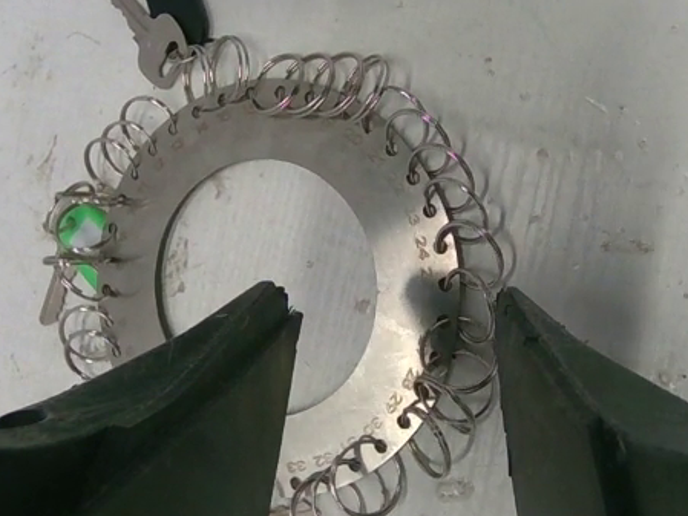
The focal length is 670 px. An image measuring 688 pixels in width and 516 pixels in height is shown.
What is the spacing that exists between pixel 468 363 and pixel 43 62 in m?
0.206

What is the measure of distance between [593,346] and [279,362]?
0.096m

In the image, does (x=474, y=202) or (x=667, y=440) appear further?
(x=474, y=202)

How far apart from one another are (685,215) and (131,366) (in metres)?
0.146

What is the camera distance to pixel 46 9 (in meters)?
0.273

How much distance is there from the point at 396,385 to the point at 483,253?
50mm

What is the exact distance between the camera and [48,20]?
0.893ft

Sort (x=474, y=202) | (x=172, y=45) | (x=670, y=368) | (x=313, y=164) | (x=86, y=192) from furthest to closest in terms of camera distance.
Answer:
1. (x=86, y=192)
2. (x=172, y=45)
3. (x=313, y=164)
4. (x=474, y=202)
5. (x=670, y=368)

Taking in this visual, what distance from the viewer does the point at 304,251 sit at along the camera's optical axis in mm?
225

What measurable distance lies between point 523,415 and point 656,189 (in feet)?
0.327

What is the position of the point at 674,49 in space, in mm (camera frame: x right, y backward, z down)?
(91, -171, -57)

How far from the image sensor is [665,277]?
0.175 meters

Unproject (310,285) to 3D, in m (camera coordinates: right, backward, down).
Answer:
(-0.011, -0.224, 0.009)

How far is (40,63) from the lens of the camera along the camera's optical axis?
0.275m

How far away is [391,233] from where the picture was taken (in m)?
0.209

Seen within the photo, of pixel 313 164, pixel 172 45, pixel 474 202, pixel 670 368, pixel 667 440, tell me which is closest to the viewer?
pixel 667 440

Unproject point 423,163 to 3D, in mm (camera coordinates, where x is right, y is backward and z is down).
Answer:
(25, -205, -30)

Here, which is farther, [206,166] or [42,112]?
[42,112]

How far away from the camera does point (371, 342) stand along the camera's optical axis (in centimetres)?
21.4

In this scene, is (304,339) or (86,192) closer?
(304,339)

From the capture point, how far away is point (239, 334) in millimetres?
111

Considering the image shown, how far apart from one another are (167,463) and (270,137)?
0.526ft

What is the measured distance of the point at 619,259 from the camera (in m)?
0.180
